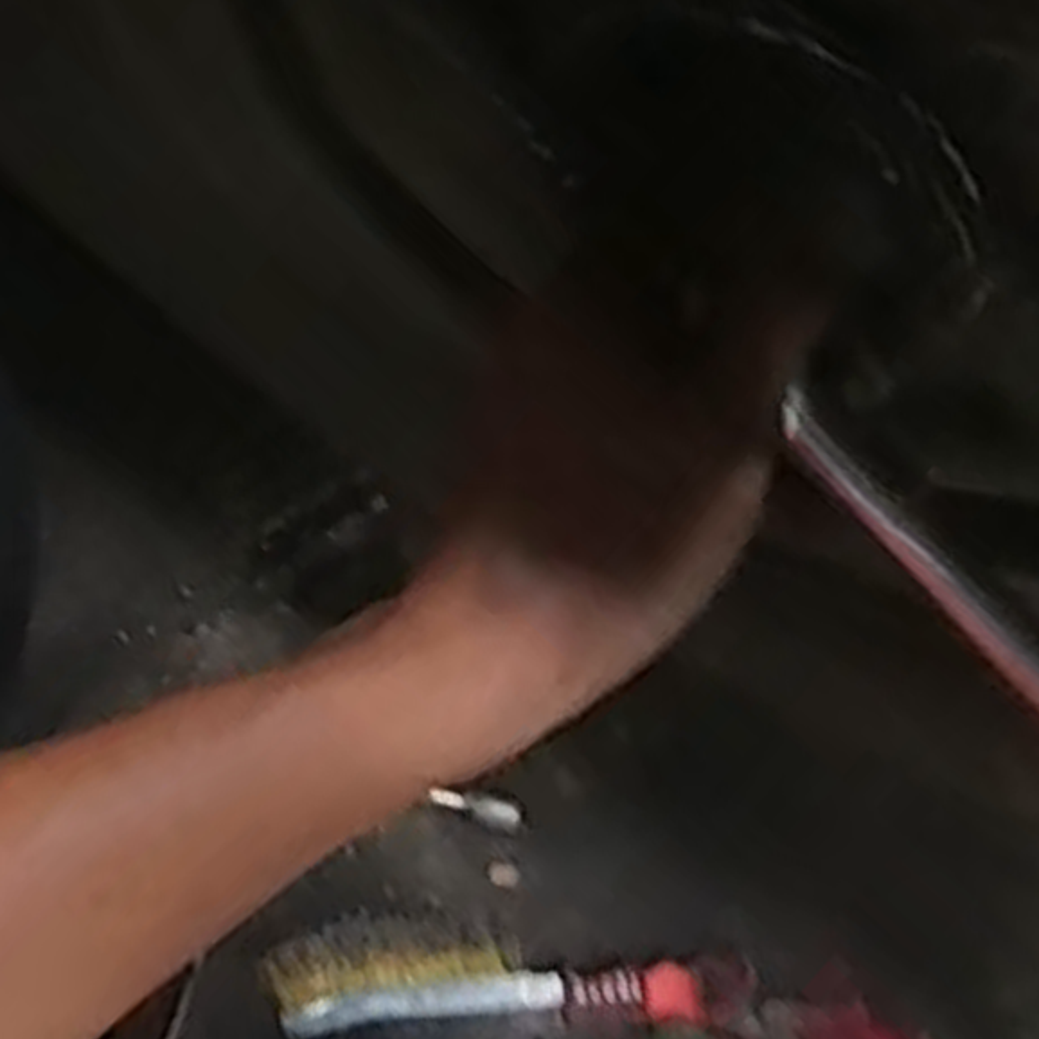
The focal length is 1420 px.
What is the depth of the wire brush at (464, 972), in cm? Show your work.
Edge pixels: (267, 992), (715, 975)
True size parallel to the image plane ≈ 22.5 cm
Apparent size = √((715 - 267)² + (992 - 975)²) = 448 px
Depth = focal length × true size / apparent size = 1420 × 22.5 / 448 = 71.3 cm
